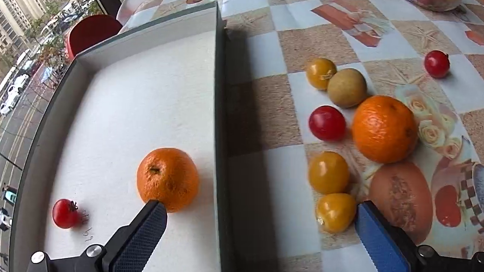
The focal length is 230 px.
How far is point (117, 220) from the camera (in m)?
0.130
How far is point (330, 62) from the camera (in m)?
0.151
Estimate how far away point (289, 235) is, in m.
0.114
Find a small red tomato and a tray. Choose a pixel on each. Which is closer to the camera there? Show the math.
Small red tomato: at (325, 122), depth ≈ 12.8 cm
Tray: at (144, 90), depth ≈ 20.0 cm
Depths: 12.8 < 20.0
Answer: small red tomato
